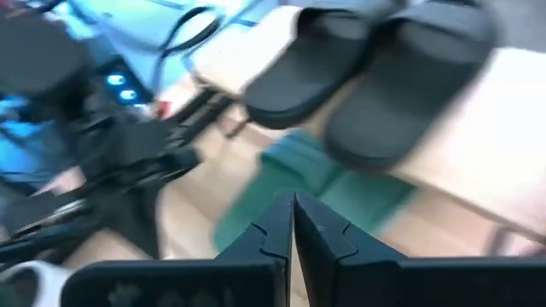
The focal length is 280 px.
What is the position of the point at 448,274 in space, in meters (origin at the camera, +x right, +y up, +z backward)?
(0.023, -0.015, -0.035)

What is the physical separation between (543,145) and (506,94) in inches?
2.38

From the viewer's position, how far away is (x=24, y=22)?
0.210 metres

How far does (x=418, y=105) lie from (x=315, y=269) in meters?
0.215

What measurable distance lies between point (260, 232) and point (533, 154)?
25.8 cm

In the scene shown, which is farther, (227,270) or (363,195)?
(363,195)

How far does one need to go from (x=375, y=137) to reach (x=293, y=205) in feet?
0.537

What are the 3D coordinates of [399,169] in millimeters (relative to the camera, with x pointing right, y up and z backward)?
(111, -13, -240)

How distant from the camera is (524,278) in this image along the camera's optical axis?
3.6 cm

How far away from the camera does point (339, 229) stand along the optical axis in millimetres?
72

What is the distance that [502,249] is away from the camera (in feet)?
1.017

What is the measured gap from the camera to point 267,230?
70 mm

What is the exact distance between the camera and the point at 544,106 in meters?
0.239

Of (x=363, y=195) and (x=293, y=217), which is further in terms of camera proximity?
(x=363, y=195)

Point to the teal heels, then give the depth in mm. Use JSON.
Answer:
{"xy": [324, 184], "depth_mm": 386}

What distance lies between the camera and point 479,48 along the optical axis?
250 millimetres

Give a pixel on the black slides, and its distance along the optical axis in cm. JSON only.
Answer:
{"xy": [374, 69], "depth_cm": 28.1}

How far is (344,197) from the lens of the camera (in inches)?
14.44

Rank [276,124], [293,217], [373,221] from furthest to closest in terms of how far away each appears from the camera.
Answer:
[373,221] > [276,124] > [293,217]
